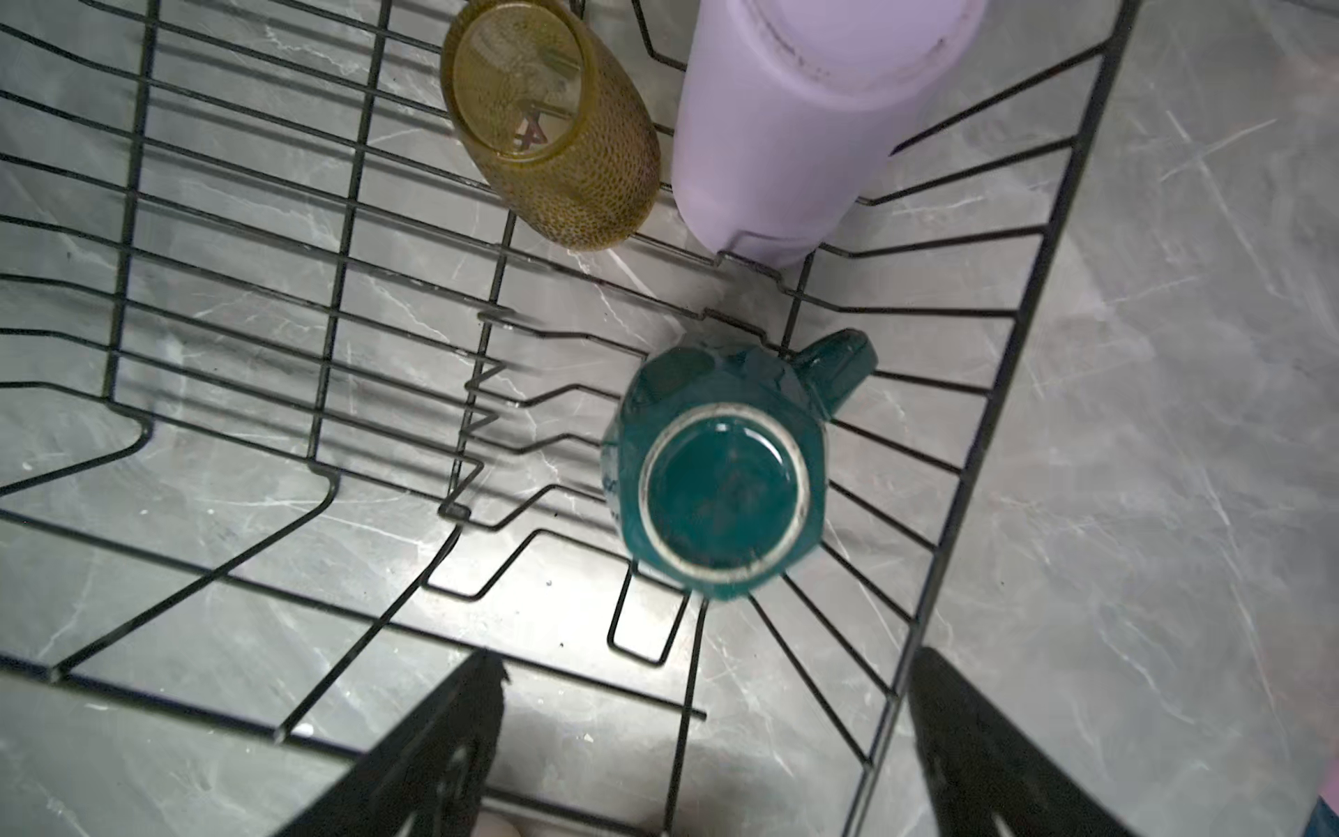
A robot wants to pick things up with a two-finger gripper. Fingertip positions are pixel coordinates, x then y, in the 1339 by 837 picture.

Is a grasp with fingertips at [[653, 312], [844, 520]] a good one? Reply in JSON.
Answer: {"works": true}

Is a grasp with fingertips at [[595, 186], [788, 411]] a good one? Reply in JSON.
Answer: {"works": false, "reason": "finger_hits_object"}

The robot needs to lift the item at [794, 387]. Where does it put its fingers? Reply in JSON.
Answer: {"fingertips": [[591, 409], [835, 466]]}

